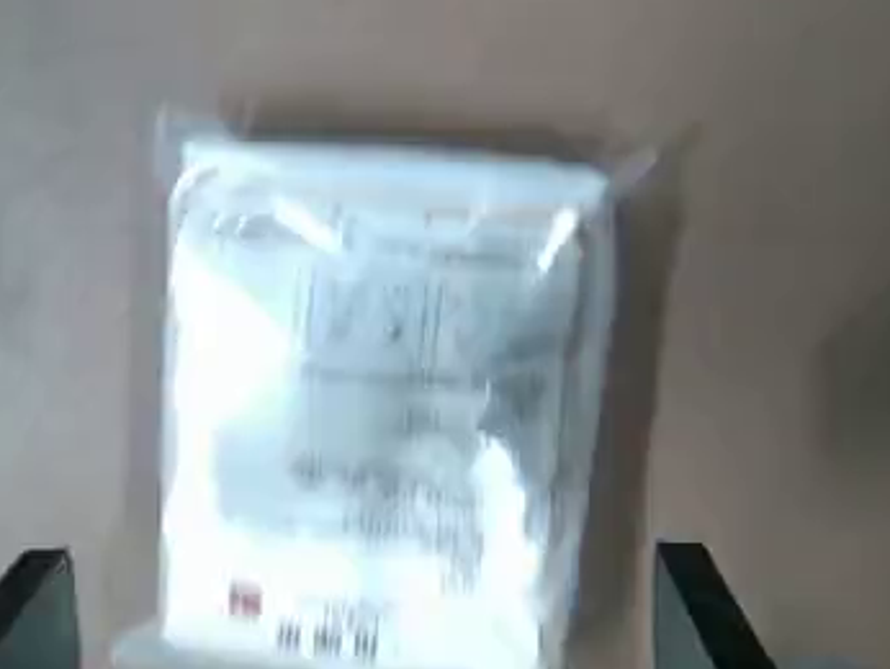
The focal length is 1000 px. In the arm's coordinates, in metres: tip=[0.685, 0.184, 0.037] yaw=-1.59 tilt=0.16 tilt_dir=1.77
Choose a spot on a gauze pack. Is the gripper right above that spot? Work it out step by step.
Gauze pack: pixel (374, 410)
Spot straight below the gripper: (393, 509)
Error right in the picture: about -0.003 m
Error up in the picture: about 0.018 m
Picture right, in the arm's axes = (cos(yaw), sin(yaw)) = (cos(-1.59), sin(-1.59)) = (-0.019, -1.000)
Picture up, in the arm's axes = (-sin(yaw), cos(yaw)) = (1.000, -0.019)
Move = error right * picture right + error up * picture up = -0.003 * (-0.019, -1.000) + 0.018 * (1.000, -0.019) = (0.018, 0.003) m
New position = tip + move = (0.685, 0.184) + (0.018, 0.003) = (0.703, 0.187) m
Distance to move = sqrt(0.018^2 + 0.003^2) = 0.018 m
Lined up (within 0.02 m)? 0.018 < 0.02, so yes
